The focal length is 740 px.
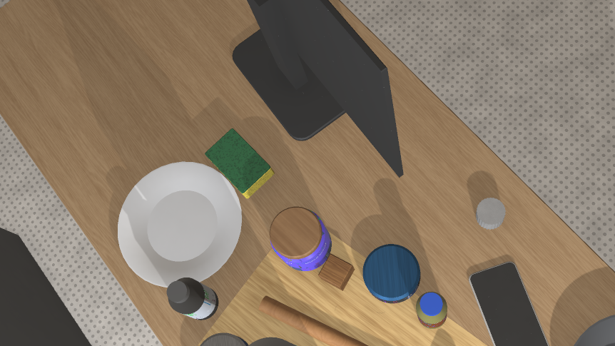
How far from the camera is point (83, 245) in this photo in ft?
6.59

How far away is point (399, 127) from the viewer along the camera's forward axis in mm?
1194

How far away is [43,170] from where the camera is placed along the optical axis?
128.0 centimetres

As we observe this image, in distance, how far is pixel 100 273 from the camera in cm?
197.5

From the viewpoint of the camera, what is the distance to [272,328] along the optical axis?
1.13 m

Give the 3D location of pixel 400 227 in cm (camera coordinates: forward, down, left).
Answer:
(114.3, 8.4, -14.4)

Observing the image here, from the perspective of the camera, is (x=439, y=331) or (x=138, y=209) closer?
(x=439, y=331)

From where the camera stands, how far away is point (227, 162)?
1185 mm

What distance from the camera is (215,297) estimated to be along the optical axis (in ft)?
3.75

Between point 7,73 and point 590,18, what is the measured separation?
57.36 inches

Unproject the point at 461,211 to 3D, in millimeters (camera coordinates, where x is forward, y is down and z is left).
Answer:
(1134, 59, -238)

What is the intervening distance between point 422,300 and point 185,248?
40.4 centimetres

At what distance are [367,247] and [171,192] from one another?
339 millimetres

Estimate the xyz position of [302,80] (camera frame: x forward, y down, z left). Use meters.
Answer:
(1.220, -0.154, 0.008)

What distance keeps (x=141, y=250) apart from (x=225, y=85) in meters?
0.31

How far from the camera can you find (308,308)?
1.13m

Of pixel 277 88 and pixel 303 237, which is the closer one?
pixel 303 237

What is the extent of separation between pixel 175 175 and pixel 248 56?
241mm

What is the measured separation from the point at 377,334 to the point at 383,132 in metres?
0.34

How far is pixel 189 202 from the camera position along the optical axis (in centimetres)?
121.1

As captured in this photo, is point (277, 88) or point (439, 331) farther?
point (277, 88)
